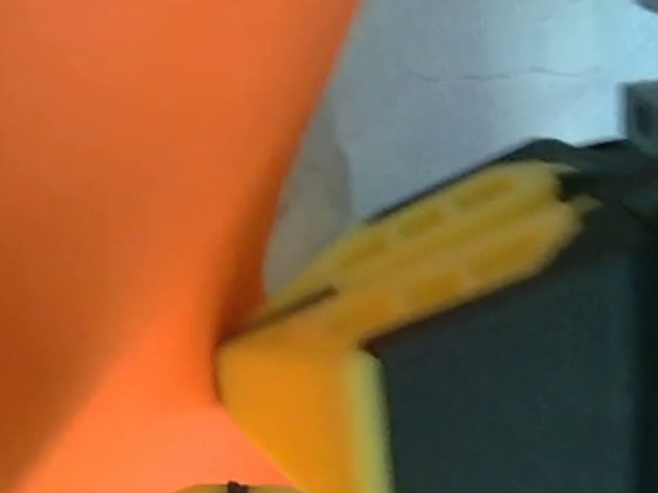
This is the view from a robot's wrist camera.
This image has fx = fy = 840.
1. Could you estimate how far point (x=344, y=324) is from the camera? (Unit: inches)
Close to 5.0 in.
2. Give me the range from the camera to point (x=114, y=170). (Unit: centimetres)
Depth: 11.6 cm.
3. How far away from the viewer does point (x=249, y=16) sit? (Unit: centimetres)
Roughly 13.4 cm.
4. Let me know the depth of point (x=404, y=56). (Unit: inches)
6.9 in.
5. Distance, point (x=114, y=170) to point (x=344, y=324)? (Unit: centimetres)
I get 4.0 cm.
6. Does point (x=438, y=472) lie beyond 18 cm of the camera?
No.
